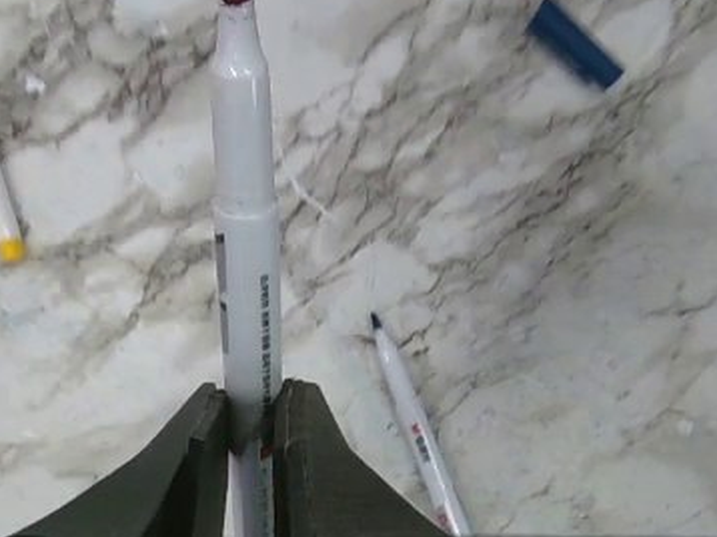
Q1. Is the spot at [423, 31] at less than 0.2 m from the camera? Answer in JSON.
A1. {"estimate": false}

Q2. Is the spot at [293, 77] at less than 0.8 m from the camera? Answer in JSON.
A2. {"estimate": true}

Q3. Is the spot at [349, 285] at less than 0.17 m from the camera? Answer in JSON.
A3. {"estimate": false}

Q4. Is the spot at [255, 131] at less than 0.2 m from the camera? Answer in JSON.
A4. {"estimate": true}

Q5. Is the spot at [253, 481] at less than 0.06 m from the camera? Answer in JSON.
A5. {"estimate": false}

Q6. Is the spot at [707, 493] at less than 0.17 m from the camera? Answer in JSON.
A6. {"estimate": false}

